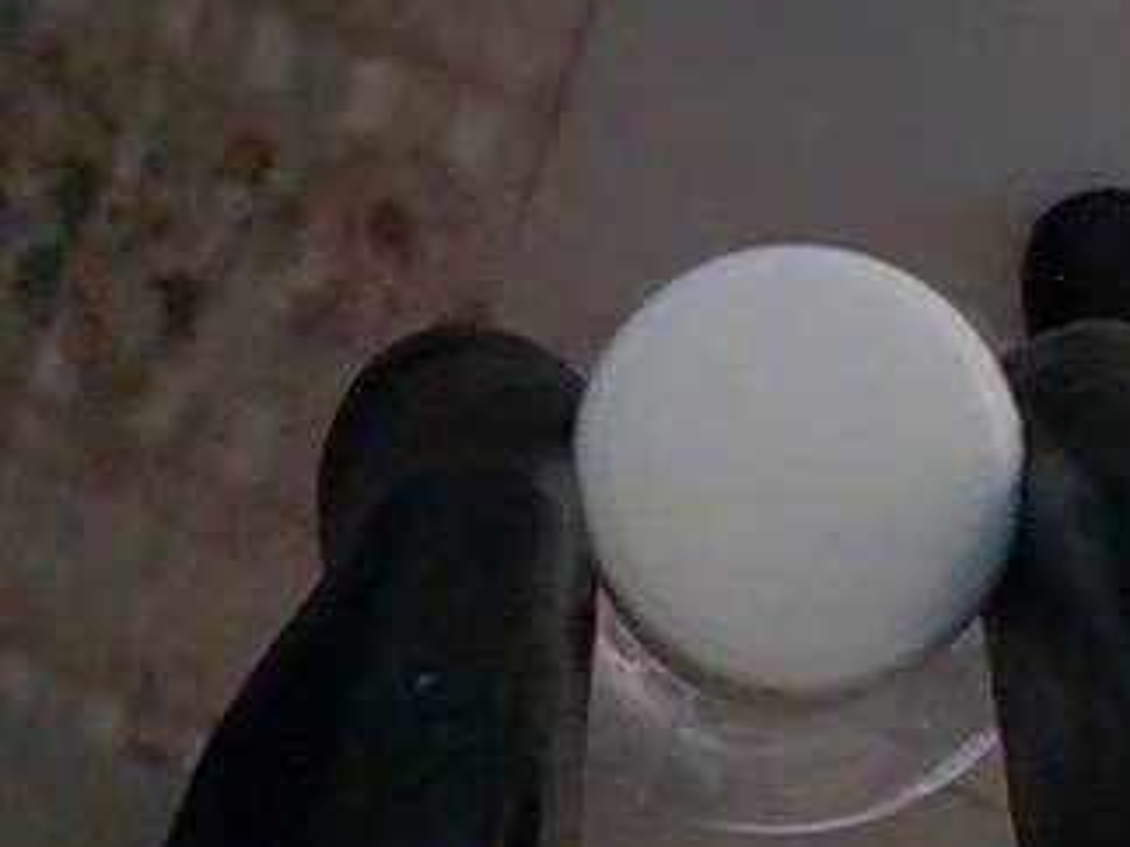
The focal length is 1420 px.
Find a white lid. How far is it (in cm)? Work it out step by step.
Pixel: (799, 425)
Edge pixels: (799, 246), (799, 691)
Span in pixels = 691 - 246 = 445 px
Physical span ≈ 2.7 cm
Distance from the camera = focal length × physical span / span in pixels = 1420 × 2.7 / 445 = 8.6 cm
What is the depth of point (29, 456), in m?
0.683
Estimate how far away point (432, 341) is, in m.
0.098
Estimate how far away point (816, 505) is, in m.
0.085
